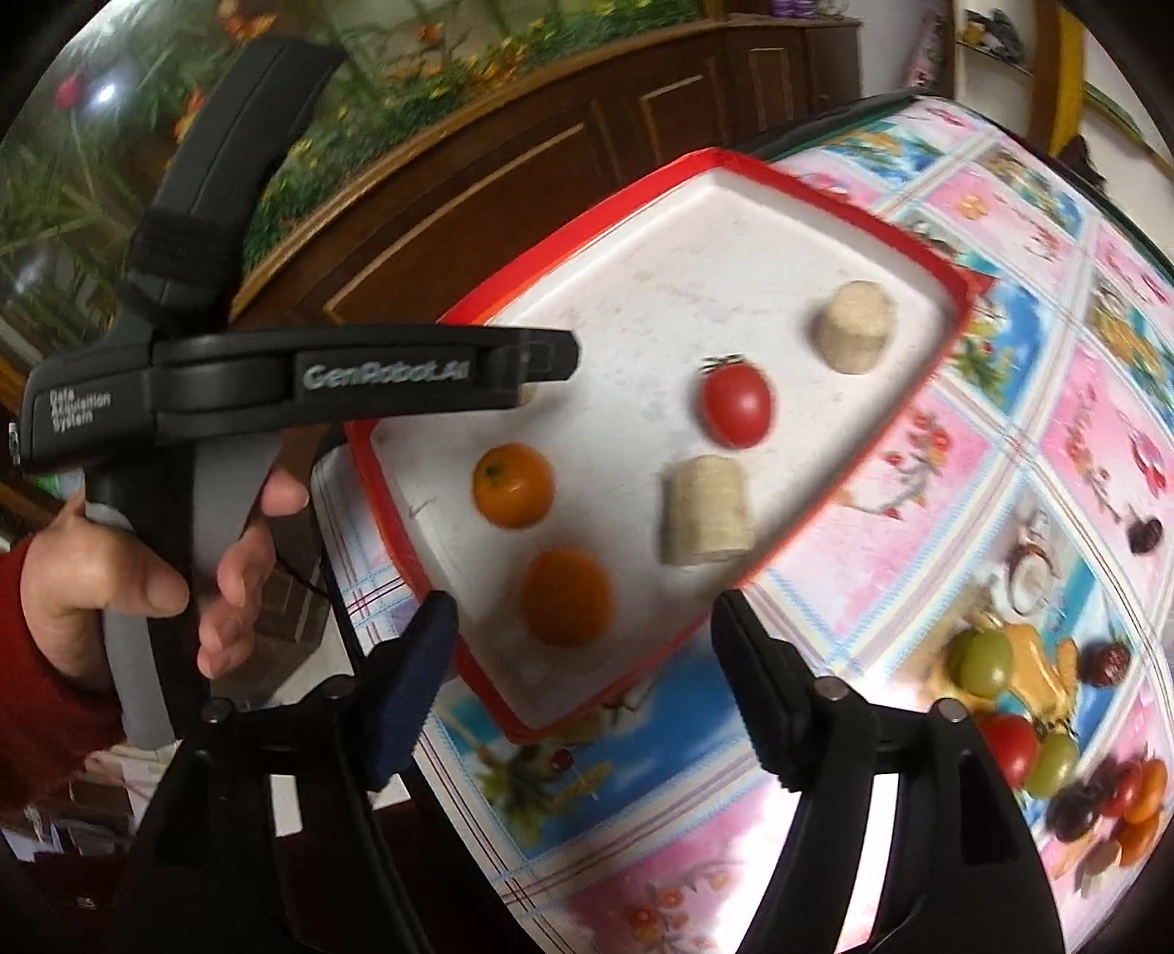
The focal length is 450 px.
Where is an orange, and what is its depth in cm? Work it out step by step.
Pixel: (567, 599)
Edges: (567, 547), (567, 649)
Size in pixels = 649 - 547 = 102 px
Physical size ~ 3.6 cm
Distance = focal length * physical size / size in pixels = 450 * 3.6 / 102 = 15.9 cm
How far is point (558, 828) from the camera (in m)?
0.13
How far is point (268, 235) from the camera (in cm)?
56.6
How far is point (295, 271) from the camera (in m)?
0.62
